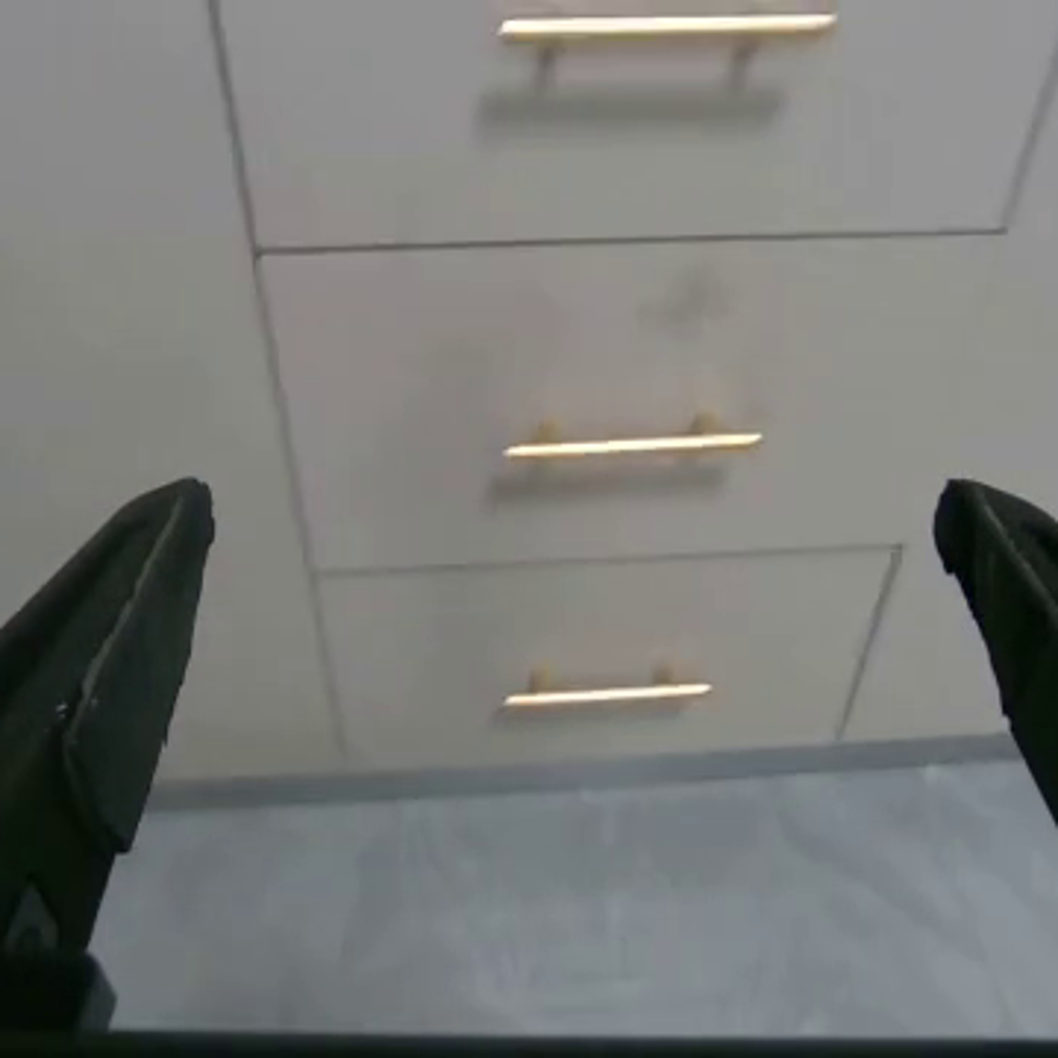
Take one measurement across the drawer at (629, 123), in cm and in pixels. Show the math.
Physical span ≈ 38.8 cm
Endpoints: (242, 123), (1033, 123)
Span in the image = 1033 - 242 = 791 px
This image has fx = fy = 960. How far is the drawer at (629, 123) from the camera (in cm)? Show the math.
Distance from the camera = focal length * physical span / span in the image = 960 * 38.8 / 791 = 47.1 cm
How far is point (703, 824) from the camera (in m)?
0.840
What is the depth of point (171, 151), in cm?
45.2
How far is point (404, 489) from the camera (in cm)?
58.8
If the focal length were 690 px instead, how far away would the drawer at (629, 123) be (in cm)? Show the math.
Distance from the camera = focal length * physical span / span in the image = 690 * 38.8 / 791 = 33.8 cm
